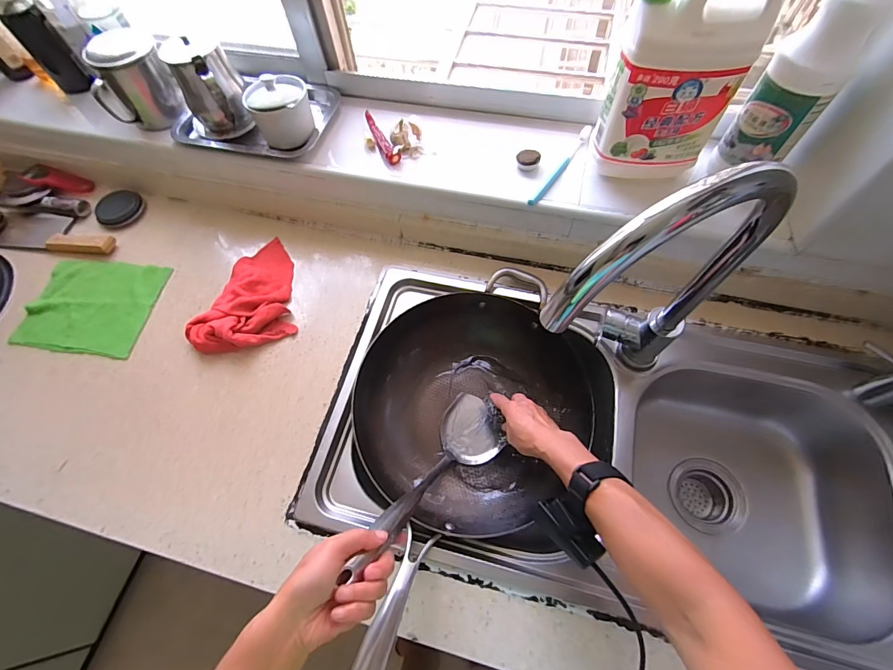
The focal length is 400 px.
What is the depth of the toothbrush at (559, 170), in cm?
59.4
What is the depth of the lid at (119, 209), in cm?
73.0
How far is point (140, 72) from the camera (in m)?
0.604
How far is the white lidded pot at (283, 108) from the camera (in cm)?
62.1
